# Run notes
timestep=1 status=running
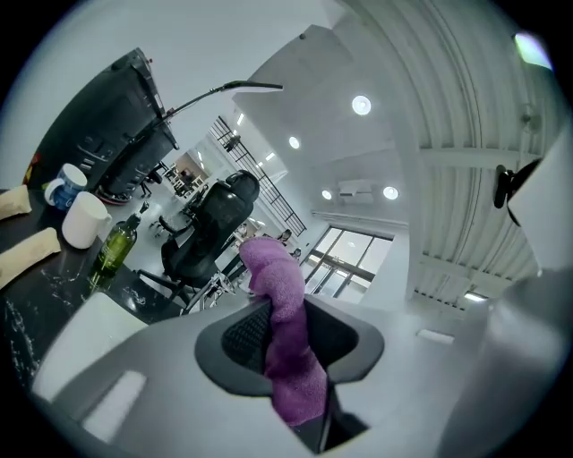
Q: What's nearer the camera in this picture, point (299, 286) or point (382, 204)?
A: Point (299, 286)
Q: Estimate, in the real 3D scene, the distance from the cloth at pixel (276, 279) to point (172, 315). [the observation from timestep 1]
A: Approximately 37.9 cm
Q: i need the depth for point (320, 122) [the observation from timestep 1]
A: Approximately 388.4 cm
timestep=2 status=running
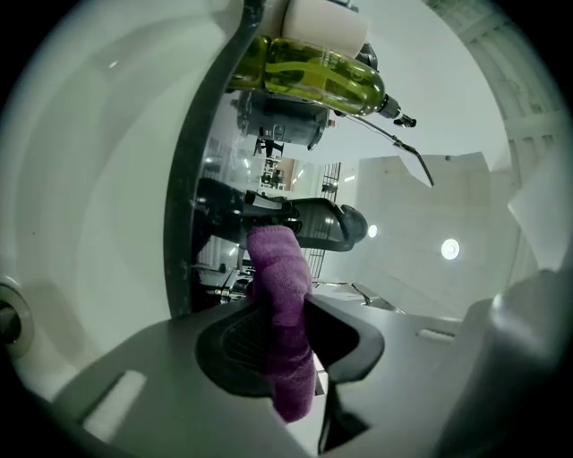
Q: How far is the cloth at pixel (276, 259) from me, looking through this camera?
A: Approximately 9.4 cm
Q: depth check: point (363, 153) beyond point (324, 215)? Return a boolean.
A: True
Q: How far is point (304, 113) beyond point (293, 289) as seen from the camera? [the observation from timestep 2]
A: Approximately 103.8 cm
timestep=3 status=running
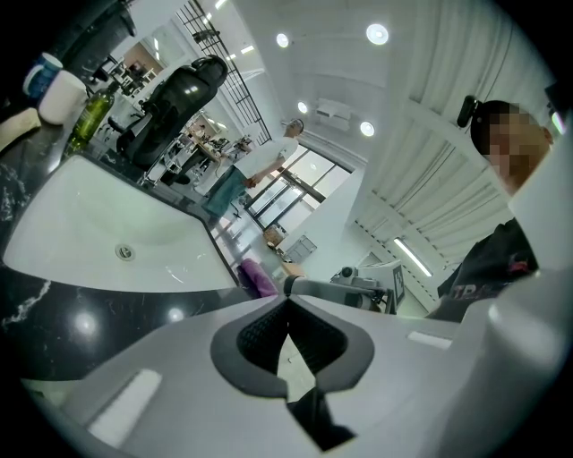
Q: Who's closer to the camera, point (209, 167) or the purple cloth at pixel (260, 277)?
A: The purple cloth at pixel (260, 277)
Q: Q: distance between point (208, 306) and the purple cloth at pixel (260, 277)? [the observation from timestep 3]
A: Approximately 21.7 cm
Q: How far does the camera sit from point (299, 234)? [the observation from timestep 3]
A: Approximately 442.3 cm
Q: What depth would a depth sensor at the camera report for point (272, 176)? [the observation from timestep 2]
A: Approximately 546.0 cm
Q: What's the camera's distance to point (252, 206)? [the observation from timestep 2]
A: Approximately 66.8 cm
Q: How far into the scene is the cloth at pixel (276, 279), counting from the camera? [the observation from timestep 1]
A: Approximately 9.9 cm
